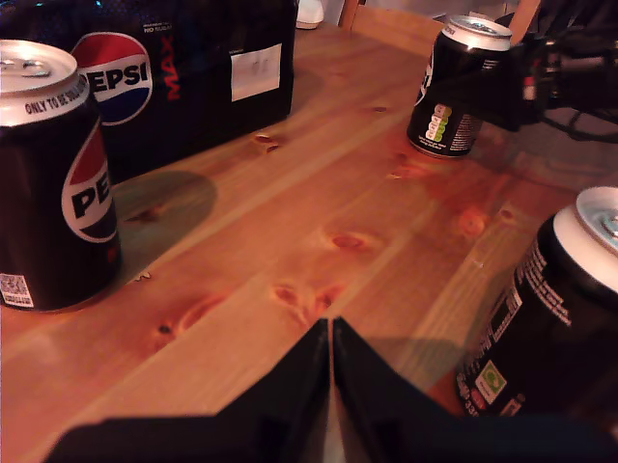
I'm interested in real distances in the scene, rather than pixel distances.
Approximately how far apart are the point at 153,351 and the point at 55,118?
4.45 inches

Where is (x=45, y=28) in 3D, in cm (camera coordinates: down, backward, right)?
(-11.1, -23.2, -14.3)

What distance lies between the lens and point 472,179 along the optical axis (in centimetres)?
40.0

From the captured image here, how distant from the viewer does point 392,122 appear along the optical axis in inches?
18.59

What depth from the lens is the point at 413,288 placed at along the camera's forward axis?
0.907 ft

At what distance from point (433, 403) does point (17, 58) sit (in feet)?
0.649

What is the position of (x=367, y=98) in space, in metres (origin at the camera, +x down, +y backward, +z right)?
(-0.162, -0.514, 0.061)

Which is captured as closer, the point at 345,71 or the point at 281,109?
the point at 281,109

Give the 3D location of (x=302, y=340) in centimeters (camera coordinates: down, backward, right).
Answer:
(2.7, -11.4, -0.3)

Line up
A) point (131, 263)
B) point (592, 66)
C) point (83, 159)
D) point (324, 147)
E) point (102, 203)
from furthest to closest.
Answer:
1. point (324, 147)
2. point (592, 66)
3. point (131, 263)
4. point (102, 203)
5. point (83, 159)

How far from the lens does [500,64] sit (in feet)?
1.052

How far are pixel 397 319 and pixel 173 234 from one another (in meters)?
0.149

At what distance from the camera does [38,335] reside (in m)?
0.210

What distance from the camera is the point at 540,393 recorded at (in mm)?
167

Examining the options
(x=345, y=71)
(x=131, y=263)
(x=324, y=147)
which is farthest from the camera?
(x=345, y=71)

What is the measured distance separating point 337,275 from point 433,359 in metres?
0.075

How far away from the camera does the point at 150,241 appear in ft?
0.891

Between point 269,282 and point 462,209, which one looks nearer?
point 269,282

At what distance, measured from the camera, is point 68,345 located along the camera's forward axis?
209 millimetres

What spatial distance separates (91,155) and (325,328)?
132mm

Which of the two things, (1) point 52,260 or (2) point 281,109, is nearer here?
(1) point 52,260

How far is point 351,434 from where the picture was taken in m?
0.096
